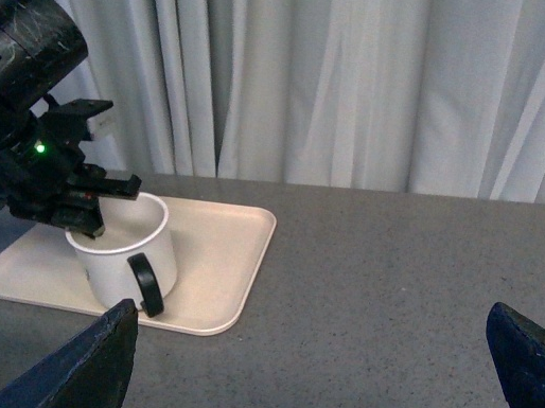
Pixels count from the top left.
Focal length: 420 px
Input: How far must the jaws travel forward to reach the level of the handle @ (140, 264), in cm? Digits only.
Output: 22.9
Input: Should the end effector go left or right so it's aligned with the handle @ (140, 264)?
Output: left
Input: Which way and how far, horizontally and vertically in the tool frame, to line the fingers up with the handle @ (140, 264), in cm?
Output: left 13.1, down 15.3
